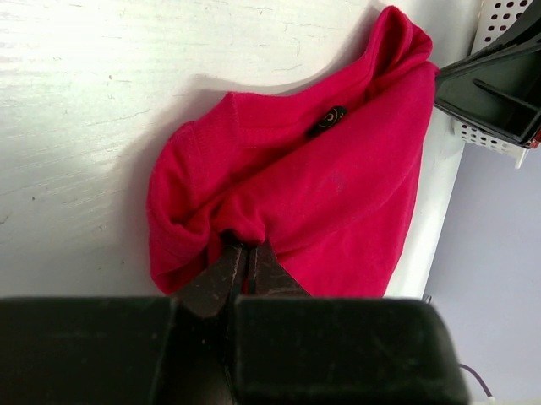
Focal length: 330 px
<question>Determine whether pixel (331, 175) is positioned farther from the camera than pixel (164, 143). Reply YES or NO.</question>
<answer>YES</answer>
<question>How far is pixel (331, 175) located from pixel (310, 207)?</question>
<answer>1.9 centimeters</answer>
<question>Give me the range from the camera to pixel (155, 63).</question>
<answer>10.2 centimeters</answer>
<question>So how far away from us is pixel (423, 108) in this picture?</question>
<answer>20.2 centimeters</answer>
<question>Given pixel (310, 207) and pixel (189, 266), return the one closer to the camera.</question>
<answer>Pixel (189, 266)</answer>
<question>Is pixel (451, 372) out past 7 centimeters from the camera? Reply YES or NO.</question>
<answer>NO</answer>
